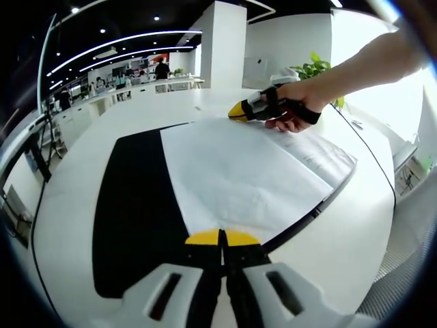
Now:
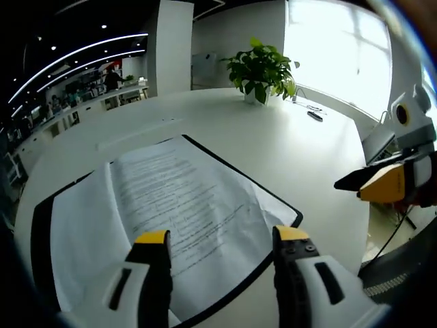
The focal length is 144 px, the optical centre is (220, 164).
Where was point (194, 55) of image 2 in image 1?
[246, 57]
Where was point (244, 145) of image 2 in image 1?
[319, 128]
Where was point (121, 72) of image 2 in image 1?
[169, 65]
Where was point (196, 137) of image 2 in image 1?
hidden
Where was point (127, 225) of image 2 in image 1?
[278, 144]
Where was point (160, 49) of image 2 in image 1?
[215, 47]
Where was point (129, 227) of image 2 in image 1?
[280, 145]
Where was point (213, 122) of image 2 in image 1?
hidden
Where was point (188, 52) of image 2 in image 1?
[242, 55]
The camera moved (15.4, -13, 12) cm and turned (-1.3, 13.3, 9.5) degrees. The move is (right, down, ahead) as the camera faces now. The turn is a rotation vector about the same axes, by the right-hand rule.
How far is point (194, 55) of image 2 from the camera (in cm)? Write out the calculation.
Match in image 1: (246, 57)
Lens distortion: too large to triangulate
Depth by eye ≈ 278.0 cm
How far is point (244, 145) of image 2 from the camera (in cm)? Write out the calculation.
Match in image 1: (319, 128)
Lens distortion: too large to triangulate
Depth by eye ≈ 33.0 cm
